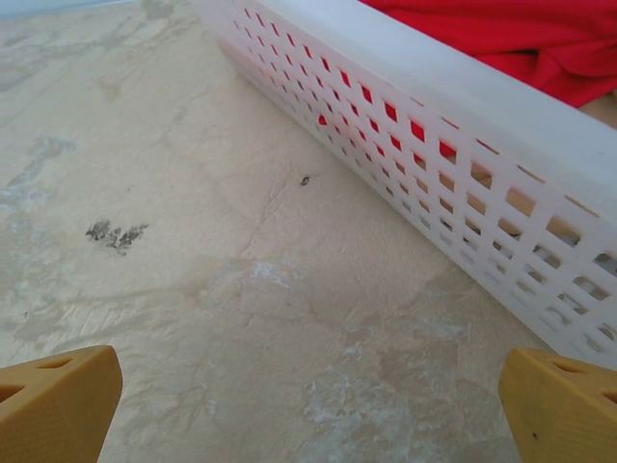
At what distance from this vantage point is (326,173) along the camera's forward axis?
198 millimetres

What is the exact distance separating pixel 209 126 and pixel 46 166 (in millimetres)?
100

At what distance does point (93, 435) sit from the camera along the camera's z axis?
0.085m

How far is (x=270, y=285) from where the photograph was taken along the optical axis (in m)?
0.164

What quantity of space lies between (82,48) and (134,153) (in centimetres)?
15.3

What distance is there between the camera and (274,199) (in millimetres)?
192

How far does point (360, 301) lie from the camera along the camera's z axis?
156 millimetres

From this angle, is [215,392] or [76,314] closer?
[215,392]

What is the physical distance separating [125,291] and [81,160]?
0.103 m

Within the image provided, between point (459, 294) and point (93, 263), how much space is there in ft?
0.544

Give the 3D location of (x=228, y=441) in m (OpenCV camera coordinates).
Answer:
(-0.027, 0.074, 0.131)

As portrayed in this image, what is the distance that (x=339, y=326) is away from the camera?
5.93 inches

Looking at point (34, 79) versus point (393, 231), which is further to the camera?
point (34, 79)

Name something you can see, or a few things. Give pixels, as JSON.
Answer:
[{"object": "basket", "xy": [463, 125]}]

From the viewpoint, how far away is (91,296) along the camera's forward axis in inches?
6.70

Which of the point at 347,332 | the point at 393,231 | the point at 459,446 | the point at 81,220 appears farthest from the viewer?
the point at 81,220

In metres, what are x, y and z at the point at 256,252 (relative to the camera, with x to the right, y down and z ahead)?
(-0.023, 0.011, 0.175)

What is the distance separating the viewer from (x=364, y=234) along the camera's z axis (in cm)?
17.4
